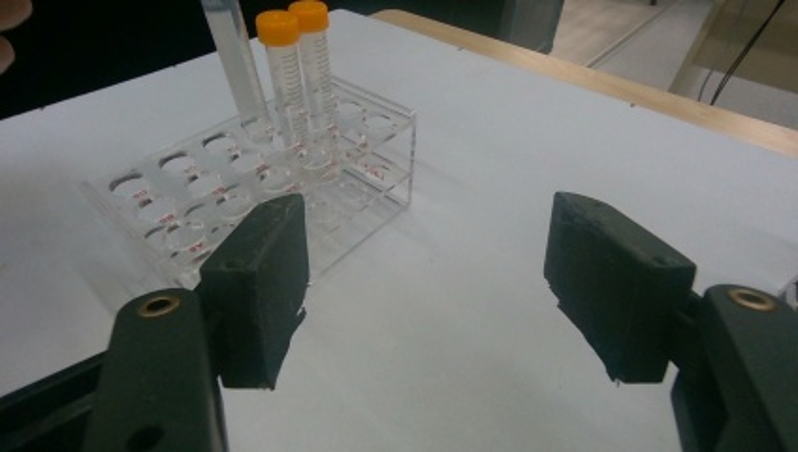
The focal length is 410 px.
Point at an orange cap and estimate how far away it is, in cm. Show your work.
Position in the image: (275, 23)
Opposite edges: (256, 28), (298, 28)
Size in pixels = 298 - 256 = 42 px
True size ≈ 2.0 cm
Depth = focal length * true size / size in pixels = 410 * 2.0 / 42 = 19.5 cm
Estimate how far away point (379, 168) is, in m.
0.275
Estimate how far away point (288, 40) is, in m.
0.207
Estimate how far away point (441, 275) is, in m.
0.245
